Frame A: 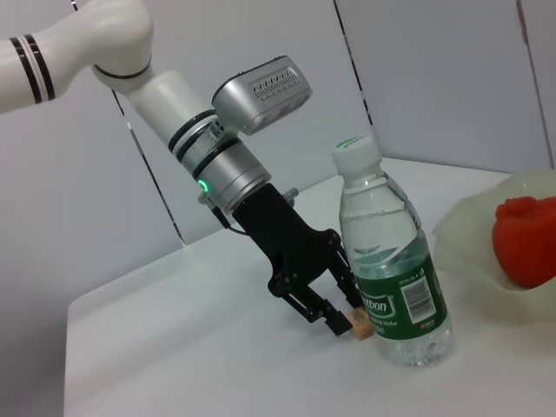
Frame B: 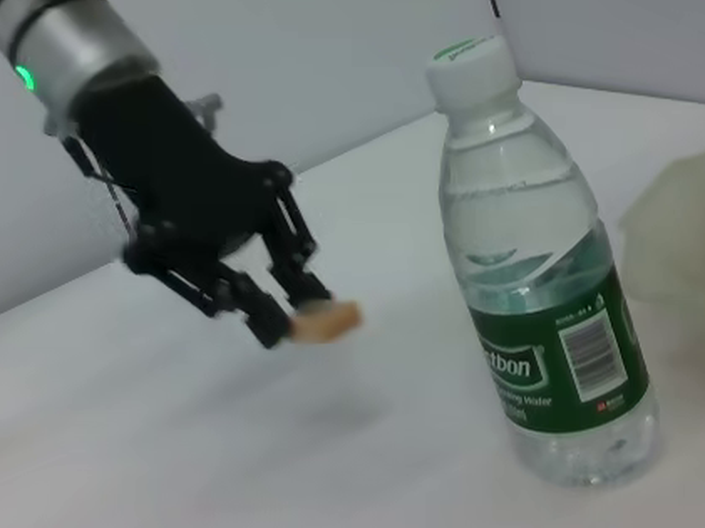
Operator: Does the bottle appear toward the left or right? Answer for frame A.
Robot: Right
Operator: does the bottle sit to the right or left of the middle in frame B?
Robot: Right
